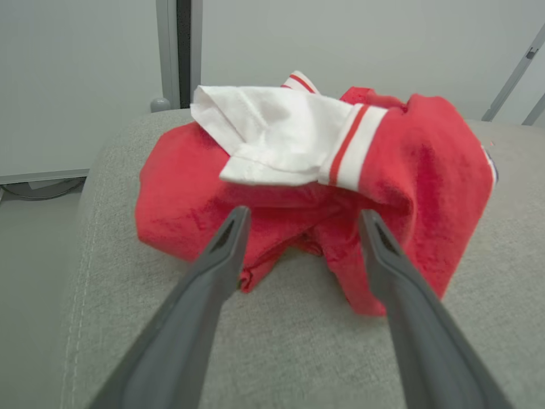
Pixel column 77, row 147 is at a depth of 606 mm.
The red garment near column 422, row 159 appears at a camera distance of 108 mm.
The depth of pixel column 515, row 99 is 868 mm.
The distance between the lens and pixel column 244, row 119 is 152 mm.
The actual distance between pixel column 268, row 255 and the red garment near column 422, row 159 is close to 93 mm.
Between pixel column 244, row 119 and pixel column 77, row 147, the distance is 597 mm.
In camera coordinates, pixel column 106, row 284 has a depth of 178 mm.
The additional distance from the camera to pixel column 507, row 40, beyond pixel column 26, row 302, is 244 mm.
